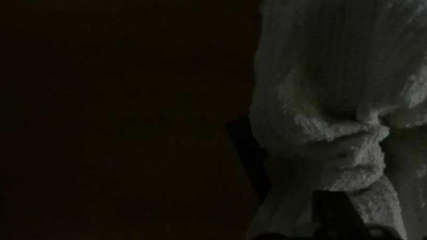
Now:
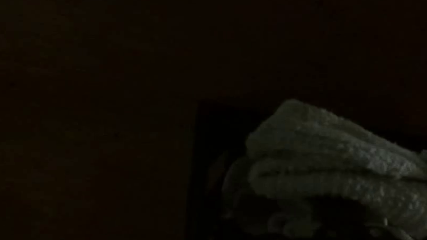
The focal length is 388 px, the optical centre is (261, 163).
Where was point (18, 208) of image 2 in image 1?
[215, 160]
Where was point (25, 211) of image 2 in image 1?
[220, 161]
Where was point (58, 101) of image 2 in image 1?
[235, 65]
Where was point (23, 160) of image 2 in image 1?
[214, 120]
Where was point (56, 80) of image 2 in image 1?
[230, 46]
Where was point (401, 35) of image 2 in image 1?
out of view
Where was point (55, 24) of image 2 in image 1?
out of view
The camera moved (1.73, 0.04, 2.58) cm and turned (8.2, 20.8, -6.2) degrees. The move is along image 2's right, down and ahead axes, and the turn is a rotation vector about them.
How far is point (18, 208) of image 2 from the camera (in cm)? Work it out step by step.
Match in image 1: (215, 160)
Lens distortion: small
Without the rotation = (215, 160) rotated by (-8.2, -20.8, 6.2) degrees = (55, 205)
Disparity in x = 55 - 18 = 37 px
Pixels from centre = 55 - 261 = -206 px
Depth = (focal length * move right - pixels from centre * move ahead) / disparity = (388 * 1.73 - (-206) * 2.58) / 37 = (671.24 - (-531.48)) / 37 = 1202.72 / 37 = 32.5 cm
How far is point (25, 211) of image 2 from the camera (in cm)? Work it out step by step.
Match in image 1: (220, 161)
Lens distortion: small
Without the rotation = (220, 161) rotated by (-8.2, -20.8, 6.2) degrees = (61, 207)
Disparity in x = 61 - 25 = 36 px
Pixels from centre = 61 - 261 = -200 px
Depth = (focal length * move right - pixels from centre * move ahead) / disparity = (388 * 1.73 - (-200) * 2.58) / 36 = (671.24 - (-516)) / 36 = 1187.24 / 36 = 33.0 cm
